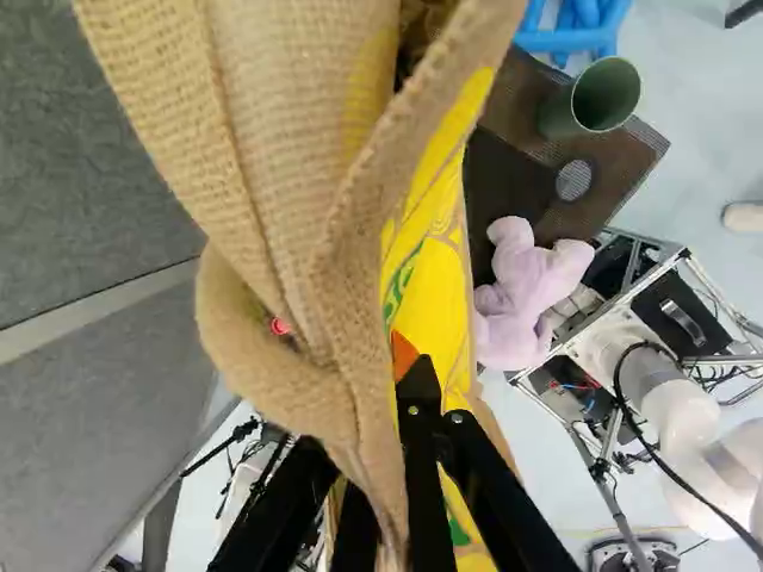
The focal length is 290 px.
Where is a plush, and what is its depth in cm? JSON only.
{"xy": [537, 277], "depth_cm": 50.9}
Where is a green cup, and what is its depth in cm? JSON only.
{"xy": [594, 104], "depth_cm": 44.8}
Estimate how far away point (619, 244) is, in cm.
87.4
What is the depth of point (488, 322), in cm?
54.0
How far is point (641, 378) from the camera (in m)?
0.62
